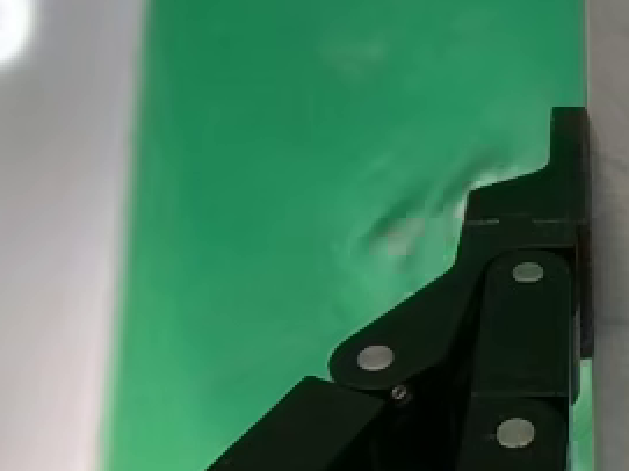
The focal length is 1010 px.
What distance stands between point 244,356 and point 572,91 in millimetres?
99

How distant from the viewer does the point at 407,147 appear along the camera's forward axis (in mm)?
231

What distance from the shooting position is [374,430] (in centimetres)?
10.3

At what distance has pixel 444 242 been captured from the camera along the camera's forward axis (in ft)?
0.732

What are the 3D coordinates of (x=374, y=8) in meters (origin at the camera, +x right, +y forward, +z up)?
(0.014, 0.239, 0.053)

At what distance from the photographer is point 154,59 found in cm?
27.7

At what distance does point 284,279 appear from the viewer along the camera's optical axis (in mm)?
247

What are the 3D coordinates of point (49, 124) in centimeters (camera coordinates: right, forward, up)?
(-9.2, 39.8, 4.2)

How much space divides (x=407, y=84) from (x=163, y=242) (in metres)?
0.076

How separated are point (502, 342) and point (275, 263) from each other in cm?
14.4

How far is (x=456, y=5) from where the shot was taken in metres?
0.226

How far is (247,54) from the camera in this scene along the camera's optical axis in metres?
0.259

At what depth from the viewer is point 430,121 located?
228 millimetres

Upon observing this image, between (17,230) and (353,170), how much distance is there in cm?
19.8

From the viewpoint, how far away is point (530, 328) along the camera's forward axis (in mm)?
109

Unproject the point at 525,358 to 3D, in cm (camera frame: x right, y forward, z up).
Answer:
(2.2, 10.5, -1.3)
